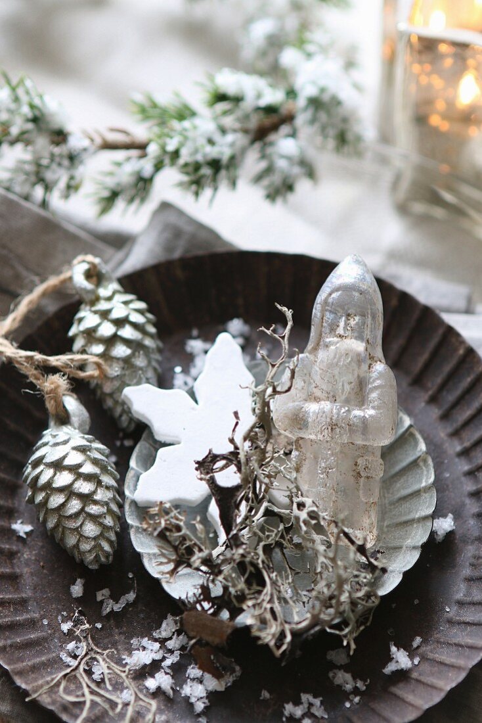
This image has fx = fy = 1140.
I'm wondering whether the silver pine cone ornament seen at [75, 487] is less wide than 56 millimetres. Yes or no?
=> yes
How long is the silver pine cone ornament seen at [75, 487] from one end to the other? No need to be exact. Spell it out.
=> fifty-six millimetres
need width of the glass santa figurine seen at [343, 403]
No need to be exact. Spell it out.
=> thirty-nine millimetres
